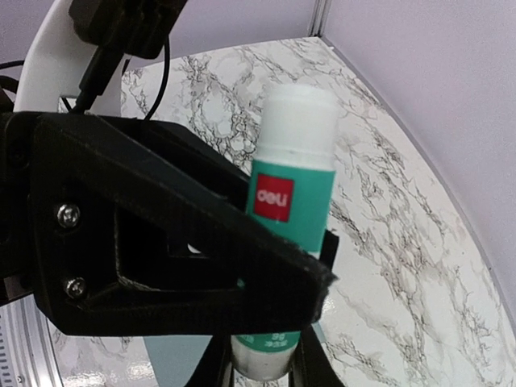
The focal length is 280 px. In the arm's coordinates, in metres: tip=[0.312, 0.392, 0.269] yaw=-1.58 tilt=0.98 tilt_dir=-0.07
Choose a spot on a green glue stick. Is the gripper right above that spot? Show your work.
Green glue stick: pixel (293, 175)
Spot straight below the gripper: (254, 332)
Gap right in the picture ≈ 0.003 m
Gap up in the picture ≈ 0.029 m
Picture right, in the arm's axes = (cos(yaw), sin(yaw)) = (cos(-1.58), sin(-1.58)) = (-0.009, -1.000)
Picture up, in the arm's axes = (-sin(yaw), cos(yaw)) = (1.000, -0.009)
Move = gap right · picture right + gap up · picture up = 0.003 · (-0.009, -1.000) + 0.029 · (1.000, -0.009) = (0.029, -0.003) m
New position = tip + move = (0.312, 0.392) + (0.029, -0.003) = (0.341, 0.389) m
Length of the move = √(0.029² + (-0.003)²) = 0.029 m
Lined up (within 0.02 m)? 0.029 ≥ 0.02, so no
